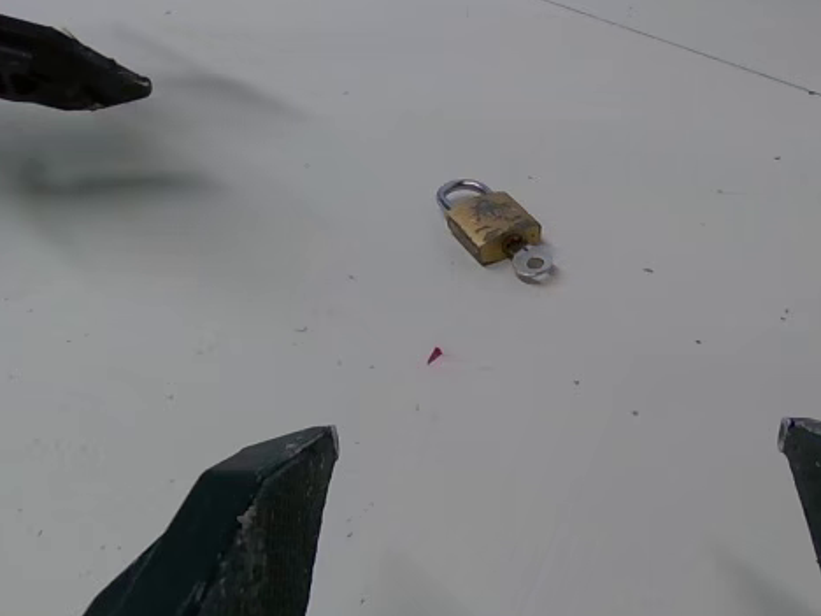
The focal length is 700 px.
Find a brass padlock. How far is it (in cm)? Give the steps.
Position in the image: (490, 223)
Endpoints: (471, 254), (519, 205)
Apparent span = sqrt((519 - 471)^2 + (254 - 205)^2) = 69 px
Actual span ≈ 2.2 cm
Distance from the camera = focal length * actual span / apparent span = 700 * 2.2 / 69 = 22.3 cm
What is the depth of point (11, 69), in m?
0.222
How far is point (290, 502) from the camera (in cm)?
8.3
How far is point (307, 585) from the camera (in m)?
0.091
